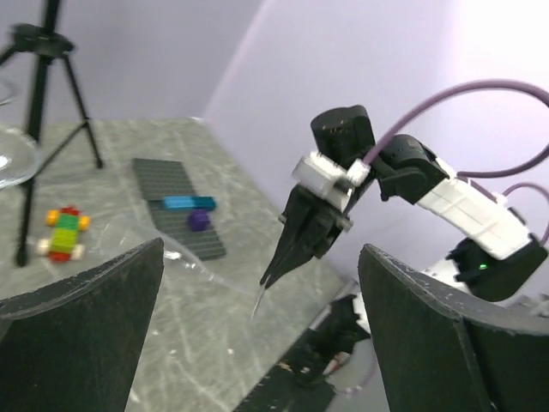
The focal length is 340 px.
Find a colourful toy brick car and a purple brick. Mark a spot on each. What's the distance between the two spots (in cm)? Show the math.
Colourful toy brick car: at (62, 248), depth ≈ 52.2 cm
Purple brick: at (199, 219), depth ≈ 70.9 cm
Difference across the image ≈ 18.0 cm
Depth difference = 70.9 - 52.2 = 18.7 cm
Straight-line distance = √(difference across the image² + depth difference²) = √(18.0² + 18.7²) = 26.0 cm
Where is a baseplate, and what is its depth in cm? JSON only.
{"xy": [160, 178], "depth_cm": 78.7}
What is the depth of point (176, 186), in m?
0.796
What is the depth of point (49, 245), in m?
0.519
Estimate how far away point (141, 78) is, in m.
0.836
